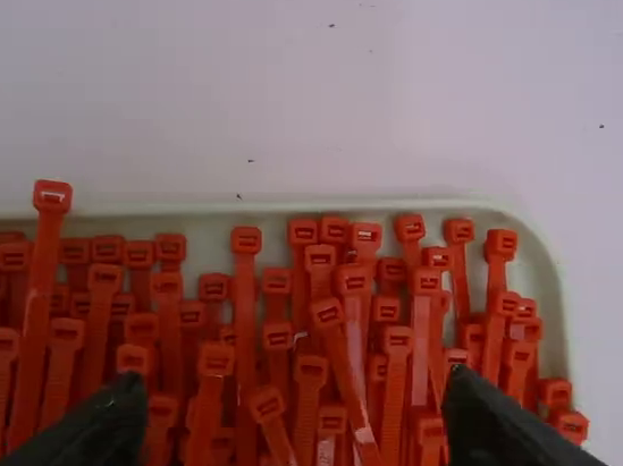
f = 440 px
**Question:** Does the right side of the frame lie nearer to the strip @ (1,341) than the left side does?
**Answer:** no

**Question:** Imagine wiping the image blank with a sideways stroke beginning at the right border. Does the strip @ (1,341) vanish ahead of the centre point?
**Answer:** no

